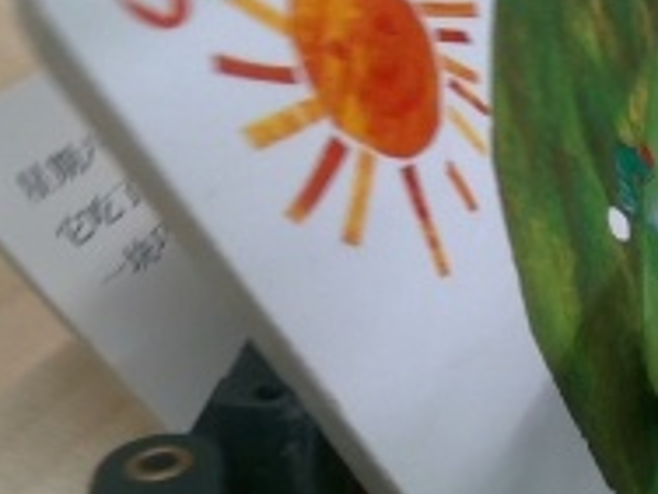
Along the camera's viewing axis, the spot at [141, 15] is 6.4 centimeters out.
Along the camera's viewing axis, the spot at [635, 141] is 12.0 centimeters out.
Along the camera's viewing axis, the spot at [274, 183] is 6.8 centimeters out.
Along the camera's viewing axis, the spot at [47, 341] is 13.8 centimeters out.
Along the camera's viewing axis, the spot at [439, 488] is 7.3 centimeters out.
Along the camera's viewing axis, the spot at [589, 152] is 11.1 centimeters out.
